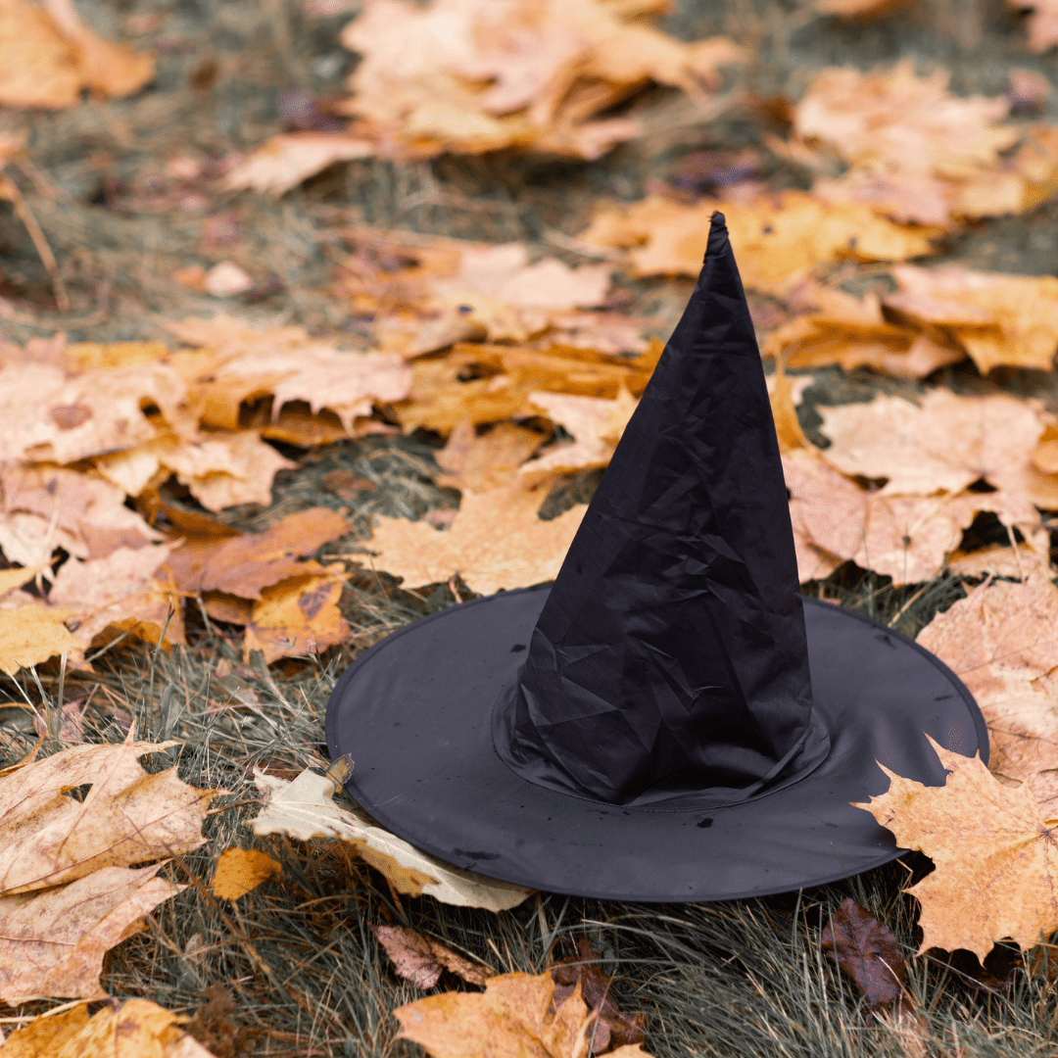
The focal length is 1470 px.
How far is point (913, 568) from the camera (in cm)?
109.3
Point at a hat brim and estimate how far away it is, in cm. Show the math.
Location: (634, 846)
Edge pixels: (332, 751), (983, 756)
Apparent size = √((983 - 332)² + (756 - 751)²) = 651 px
Physical size ≈ 35.9 cm
Distance from the camera = focal length × physical size / apparent size = 1470 × 35.9 / 651 = 81.1 cm
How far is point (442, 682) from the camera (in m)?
0.892
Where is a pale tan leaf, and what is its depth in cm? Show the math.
Location: (373, 844)
Edge pixels: (255, 779), (515, 906)
Apparent size = √((515 - 255)² + (906 - 779)²) = 289 px
Physical size ≈ 15.5 cm
Distance from the camera = focal length × physical size / apparent size = 1470 × 15.5 / 289 = 78.8 cm
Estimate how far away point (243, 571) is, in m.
1.091
